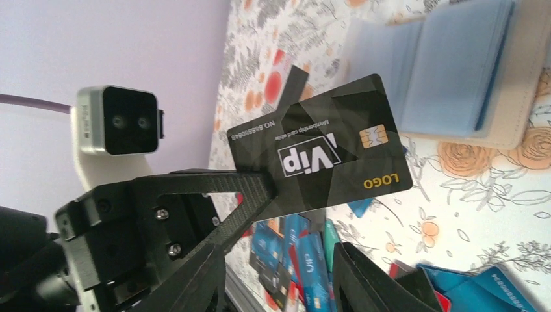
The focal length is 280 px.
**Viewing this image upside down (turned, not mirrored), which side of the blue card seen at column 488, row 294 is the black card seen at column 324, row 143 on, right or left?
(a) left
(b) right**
(b) right

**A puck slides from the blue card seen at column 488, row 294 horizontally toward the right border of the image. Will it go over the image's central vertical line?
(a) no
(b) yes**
(a) no

